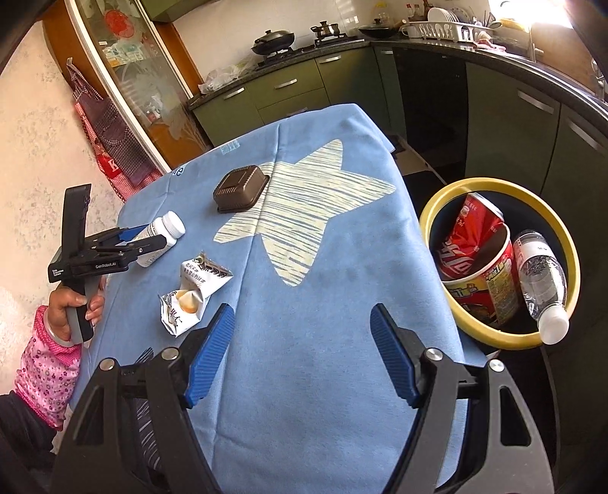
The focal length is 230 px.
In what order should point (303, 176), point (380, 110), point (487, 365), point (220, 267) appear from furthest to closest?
point (380, 110), point (303, 176), point (220, 267), point (487, 365)

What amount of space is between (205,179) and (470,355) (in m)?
0.47

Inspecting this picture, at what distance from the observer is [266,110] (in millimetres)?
1336

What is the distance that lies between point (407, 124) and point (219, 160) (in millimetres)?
1260

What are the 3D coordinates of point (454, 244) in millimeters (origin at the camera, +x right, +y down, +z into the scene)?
(194, -6, 252)

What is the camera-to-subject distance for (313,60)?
1102 mm

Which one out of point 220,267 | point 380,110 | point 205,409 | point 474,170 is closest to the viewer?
point 205,409

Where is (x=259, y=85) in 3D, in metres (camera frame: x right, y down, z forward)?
(-0.265, -1.033, 1.202)

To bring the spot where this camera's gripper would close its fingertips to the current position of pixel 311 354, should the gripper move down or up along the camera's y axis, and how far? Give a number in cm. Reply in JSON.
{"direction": "down", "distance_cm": 3.8}

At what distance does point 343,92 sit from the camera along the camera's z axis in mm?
1273

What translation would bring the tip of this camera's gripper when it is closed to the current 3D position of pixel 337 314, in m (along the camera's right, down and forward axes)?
(0.025, 0.012, 0.037)

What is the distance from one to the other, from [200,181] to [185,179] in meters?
0.05

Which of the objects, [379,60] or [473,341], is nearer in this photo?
[473,341]

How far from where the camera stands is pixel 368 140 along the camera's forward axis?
295mm

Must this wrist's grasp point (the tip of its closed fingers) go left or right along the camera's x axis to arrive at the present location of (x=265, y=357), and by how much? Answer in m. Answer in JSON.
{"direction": "left", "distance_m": 0.029}

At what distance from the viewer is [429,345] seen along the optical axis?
12.7cm

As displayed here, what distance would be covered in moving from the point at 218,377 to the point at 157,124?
4.240 feet

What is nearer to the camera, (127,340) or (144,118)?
(127,340)

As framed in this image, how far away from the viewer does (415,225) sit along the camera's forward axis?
0.19 meters

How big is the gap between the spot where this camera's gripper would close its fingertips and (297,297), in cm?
5.7

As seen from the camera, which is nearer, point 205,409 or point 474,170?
point 205,409

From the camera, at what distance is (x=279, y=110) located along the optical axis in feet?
4.42

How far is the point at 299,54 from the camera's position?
110.6cm

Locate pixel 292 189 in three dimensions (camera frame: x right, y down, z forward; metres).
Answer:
(-0.011, -0.072, 0.280)

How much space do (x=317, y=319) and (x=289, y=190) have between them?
0.17 meters

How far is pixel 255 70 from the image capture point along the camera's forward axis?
1.24 metres

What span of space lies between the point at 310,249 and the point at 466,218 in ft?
0.66
